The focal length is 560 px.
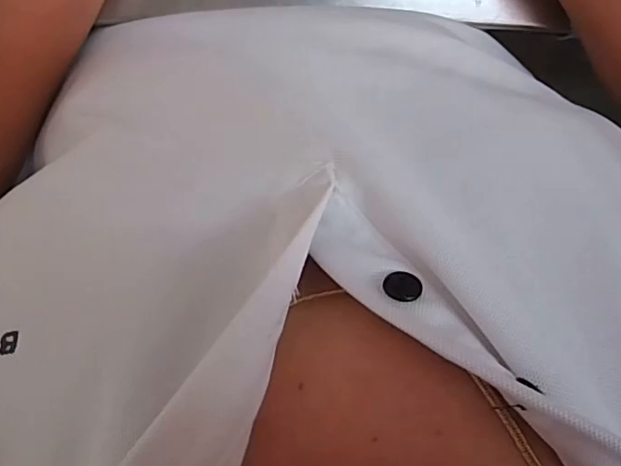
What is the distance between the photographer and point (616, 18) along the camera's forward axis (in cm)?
23.9

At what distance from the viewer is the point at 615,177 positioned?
195 mm

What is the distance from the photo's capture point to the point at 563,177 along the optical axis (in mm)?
190

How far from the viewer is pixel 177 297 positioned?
6.38 inches

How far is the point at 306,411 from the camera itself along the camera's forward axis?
15.1cm
